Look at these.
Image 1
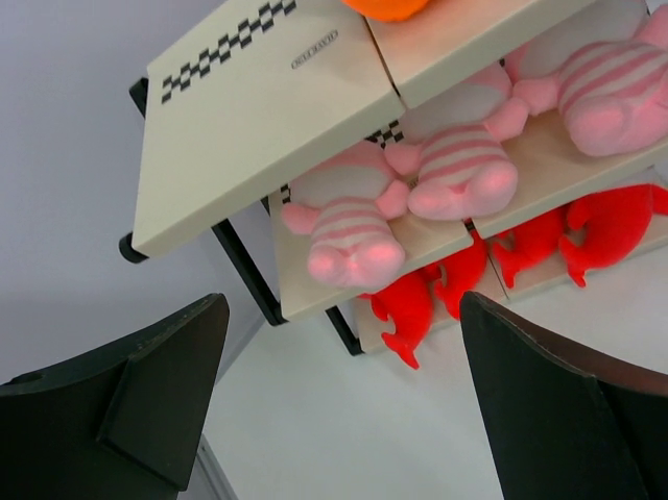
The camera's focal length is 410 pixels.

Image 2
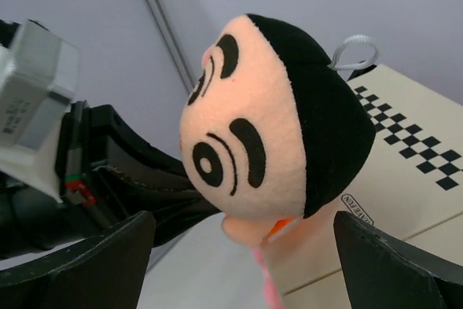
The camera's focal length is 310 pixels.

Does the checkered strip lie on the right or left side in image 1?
left
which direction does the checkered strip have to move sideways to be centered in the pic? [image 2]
left
